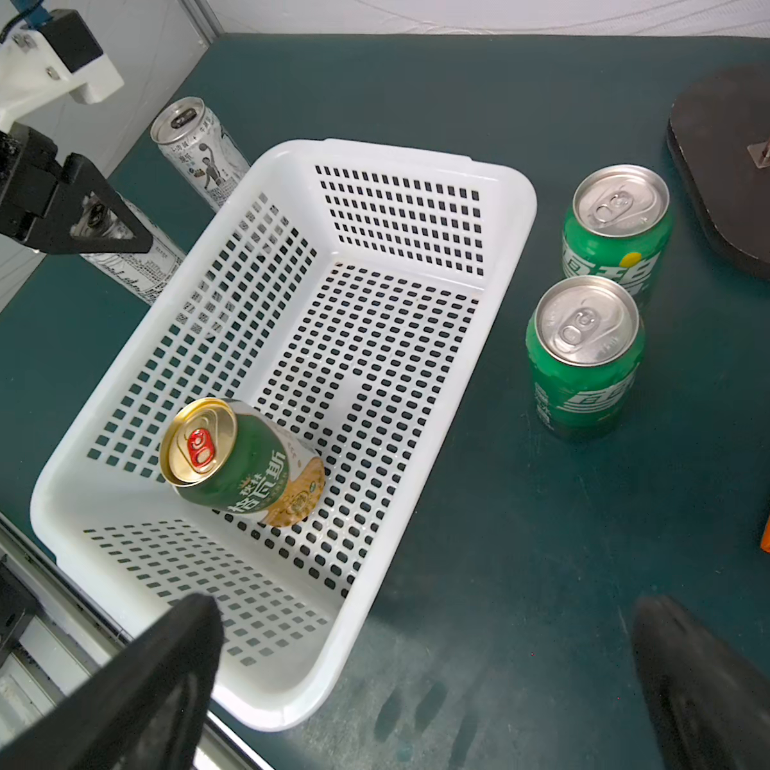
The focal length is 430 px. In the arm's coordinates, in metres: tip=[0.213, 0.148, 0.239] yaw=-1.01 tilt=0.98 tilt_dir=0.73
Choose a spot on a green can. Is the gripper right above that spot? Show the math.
Green can: at (586, 332)
Where the gripper would land: (502, 629)
Offset right in the image ≈ 0.069 m
Offset up in the image ≈ 0.138 m
Image right, in the arm's axes = (cos(yaw), sin(yaw)) = (cos(-1.01), sin(-1.01)) = (0.532, -0.847)
Image up, in the arm's axes = (-sin(yaw), cos(yaw)) = (0.847, 0.532)
Move = offset right × image right + offset up × image up = 0.069 × (0.532, -0.847) + 0.138 × (0.847, 0.532) = (0.154, 0.015) m
Target = tip + move = (0.213, 0.148) + (0.154, 0.015) = (0.367, 0.163) m
Length of the move = √(0.154² + 0.015²) = 0.155 m
Lined up (within 0.02 m)? 0.155 ≥ 0.02, so no
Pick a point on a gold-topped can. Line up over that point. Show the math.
Gold-topped can: at (235, 466)
Where the gripper would land: (502, 629)
Offset right in the image ≈ -0.146 m
Offset up in the image ≈ 0.081 m
Image right, in the arm's axes = (cos(yaw), sin(yaw)) = (cos(-1.01), sin(-1.01)) = (0.532, -0.847)
Image up, in the arm's axes = (-sin(yaw), cos(yaw)) = (0.847, 0.532)
Move = offset right × image right + offset up × image up = -0.146 × (0.532, -0.847) + 0.081 × (0.847, 0.532) = (-0.009, 0.167) m
Target = tip + move = (0.213, 0.148) + (-0.009, 0.167) = (0.204, 0.315) m
Length of the move = √((-0.009)² + 0.167²) = 0.167 m
Lined up already (within 0.02 m)? 0.167 ≥ 0.02, so no
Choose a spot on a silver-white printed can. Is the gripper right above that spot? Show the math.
Silver-white printed can: at (193, 140)
Where the gripper would land: (502, 629)
Offset right in the image ≈ -0.232 m
Offset up in the image ≈ 0.360 m
Image right, in the arm's axes = (cos(yaw), sin(yaw)) = (cos(-1.01), sin(-1.01)) = (0.532, -0.847)
Image up, in the arm's axes = (-sin(yaw), cos(yaw)) = (0.847, 0.532)
Move = offset right × image right + offset up × image up = -0.232 × (0.532, -0.847) + 0.360 × (0.847, 0.532) = (0.181, 0.388) m
Target = tip + move = (0.213, 0.148) + (0.181, 0.388) = (0.394, 0.536) m
Length of the move = √(0.181² + 0.388²) = 0.428 m
Lined up (within 0.02 m)? 0.428 ≥ 0.02, so no
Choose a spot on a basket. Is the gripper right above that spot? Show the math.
Basket: at (325, 308)
Where the gripper would land: (502, 629)
Offset right in the image ≈ -0.156 m
Offset up in the image ≈ 0.271 m
Image right, in the arm's axes = (cos(yaw), sin(yaw)) = (cos(-1.01), sin(-1.01)) = (0.532, -0.847)
Image up, in the arm's axes = (-sin(yaw), cos(yaw)) = (0.847, 0.532)
Move = offset right × image right + offset up × image up = -0.156 × (0.532, -0.847) + 0.271 × (0.847, 0.532) = (0.147, 0.276) m
Target = tip + move = (0.213, 0.148) + (0.147, 0.276) = (0.360, 0.424) m
Length of the move = √(0.147² + 0.276²) = 0.313 m
Lined up (within 0.02 m)? 0.313 ≥ 0.02, so no
